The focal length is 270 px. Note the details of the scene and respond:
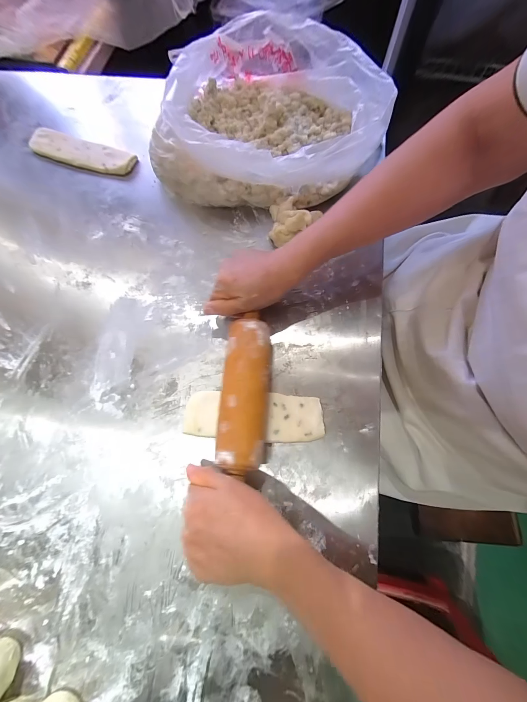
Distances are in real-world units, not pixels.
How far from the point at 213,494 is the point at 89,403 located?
0.721 feet

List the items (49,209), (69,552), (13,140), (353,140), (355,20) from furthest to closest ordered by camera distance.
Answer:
1. (355,20)
2. (13,140)
3. (49,209)
4. (353,140)
5. (69,552)

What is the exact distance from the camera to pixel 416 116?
2.366 ft

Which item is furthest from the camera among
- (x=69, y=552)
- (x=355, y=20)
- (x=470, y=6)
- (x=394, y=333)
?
(x=355, y=20)

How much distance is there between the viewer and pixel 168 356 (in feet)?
1.251

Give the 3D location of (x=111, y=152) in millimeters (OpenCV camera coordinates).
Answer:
(-269, -352, 486)

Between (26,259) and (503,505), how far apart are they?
784 mm

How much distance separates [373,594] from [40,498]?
374mm

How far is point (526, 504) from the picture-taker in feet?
1.154

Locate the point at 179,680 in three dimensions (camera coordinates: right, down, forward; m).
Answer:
(-0.085, 0.333, 0.277)

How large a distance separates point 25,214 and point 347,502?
2.155ft

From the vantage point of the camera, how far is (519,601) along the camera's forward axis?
737mm

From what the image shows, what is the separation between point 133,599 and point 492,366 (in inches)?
17.38

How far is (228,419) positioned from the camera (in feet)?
0.961

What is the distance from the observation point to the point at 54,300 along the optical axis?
16.21 inches

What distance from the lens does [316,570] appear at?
23.2 centimetres

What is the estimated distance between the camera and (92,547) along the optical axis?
1.025 ft

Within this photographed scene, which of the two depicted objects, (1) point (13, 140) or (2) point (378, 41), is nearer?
(1) point (13, 140)

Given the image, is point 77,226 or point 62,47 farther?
point 62,47

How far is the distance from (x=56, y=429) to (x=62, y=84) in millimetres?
686

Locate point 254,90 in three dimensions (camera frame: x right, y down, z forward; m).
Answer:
(-0.015, -0.426, 0.449)

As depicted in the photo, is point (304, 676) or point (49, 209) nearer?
point (304, 676)

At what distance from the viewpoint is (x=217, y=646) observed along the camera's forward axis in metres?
0.282
